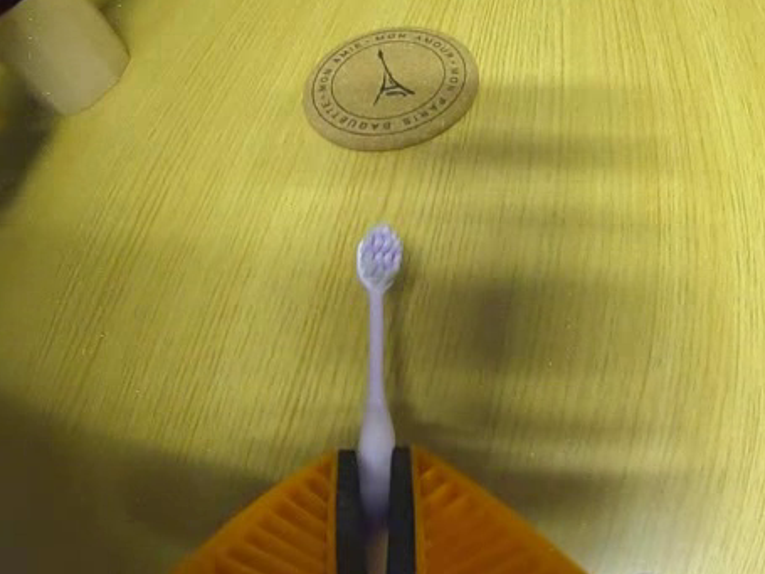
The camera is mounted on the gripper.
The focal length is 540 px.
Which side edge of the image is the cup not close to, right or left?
right

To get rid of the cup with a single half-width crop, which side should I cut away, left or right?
left

